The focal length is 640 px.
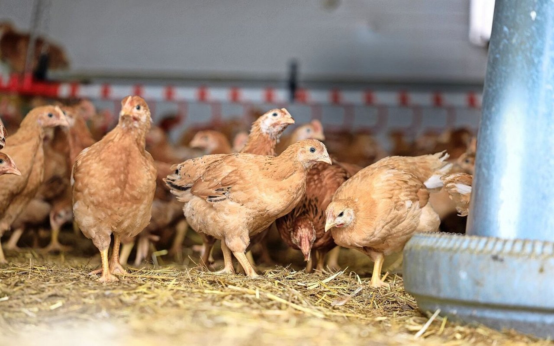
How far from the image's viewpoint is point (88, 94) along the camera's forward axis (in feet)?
30.5

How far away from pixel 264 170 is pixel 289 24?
7435 mm

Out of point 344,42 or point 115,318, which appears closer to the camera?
point 115,318

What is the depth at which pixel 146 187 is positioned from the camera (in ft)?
13.0

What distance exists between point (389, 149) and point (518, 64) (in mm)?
7607

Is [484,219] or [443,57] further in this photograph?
[443,57]

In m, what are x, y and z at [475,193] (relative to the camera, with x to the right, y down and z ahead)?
(0.98, 0.10, 3.15)

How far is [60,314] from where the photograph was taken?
115 inches

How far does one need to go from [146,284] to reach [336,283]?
4.21ft

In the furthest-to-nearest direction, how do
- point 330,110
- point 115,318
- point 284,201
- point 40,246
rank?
point 330,110, point 40,246, point 284,201, point 115,318

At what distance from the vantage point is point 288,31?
11.2 metres

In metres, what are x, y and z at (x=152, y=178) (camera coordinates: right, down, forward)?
(-0.78, 0.03, 4.01)

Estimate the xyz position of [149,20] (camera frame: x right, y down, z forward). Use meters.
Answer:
(-2.18, -2.62, 10.97)

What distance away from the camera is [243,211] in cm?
414

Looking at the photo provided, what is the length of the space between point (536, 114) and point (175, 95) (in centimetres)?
731

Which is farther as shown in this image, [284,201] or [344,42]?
[344,42]

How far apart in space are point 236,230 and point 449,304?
1629mm

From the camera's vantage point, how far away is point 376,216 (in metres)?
4.16

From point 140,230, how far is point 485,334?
7.35 ft

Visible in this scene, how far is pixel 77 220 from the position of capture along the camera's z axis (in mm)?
3982

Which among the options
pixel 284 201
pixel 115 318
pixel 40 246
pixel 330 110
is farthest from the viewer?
pixel 330 110

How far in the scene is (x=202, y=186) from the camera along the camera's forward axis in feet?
14.3

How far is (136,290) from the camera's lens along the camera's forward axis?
3268mm
